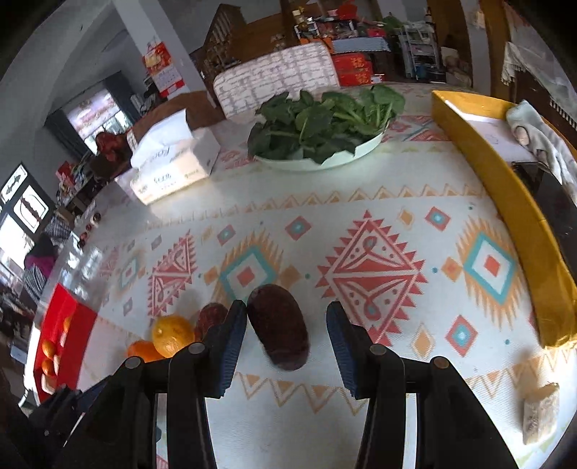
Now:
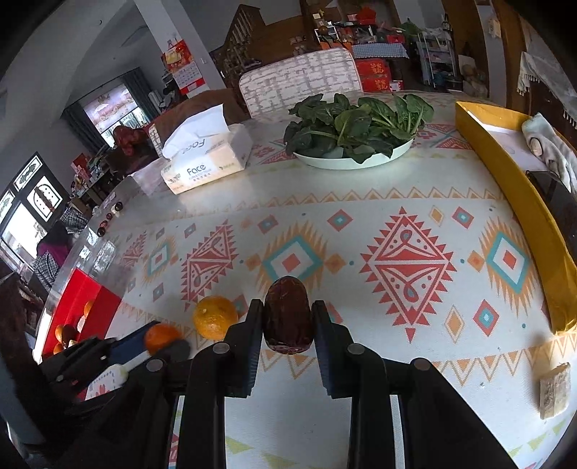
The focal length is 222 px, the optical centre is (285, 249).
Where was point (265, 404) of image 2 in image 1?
[222, 422]
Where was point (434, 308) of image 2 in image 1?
[399, 327]
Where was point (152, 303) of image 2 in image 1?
[123, 318]
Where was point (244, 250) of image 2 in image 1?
[203, 263]
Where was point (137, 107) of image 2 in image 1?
[119, 111]
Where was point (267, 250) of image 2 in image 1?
[224, 263]
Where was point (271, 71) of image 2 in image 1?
[244, 70]
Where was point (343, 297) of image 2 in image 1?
hidden
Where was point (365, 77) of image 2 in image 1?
[345, 71]
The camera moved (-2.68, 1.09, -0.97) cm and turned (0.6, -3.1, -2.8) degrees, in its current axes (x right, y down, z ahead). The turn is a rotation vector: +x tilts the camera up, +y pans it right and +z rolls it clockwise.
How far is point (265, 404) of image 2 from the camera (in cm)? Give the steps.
Match in image 1: (222, 422)
Lens distortion: too large to triangulate
Estimated depth ≈ 11.5 cm
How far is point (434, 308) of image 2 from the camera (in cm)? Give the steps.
Match in image 1: (399, 327)
Lens distortion: too large to triangulate
Estimated depth ≈ 11.5 cm
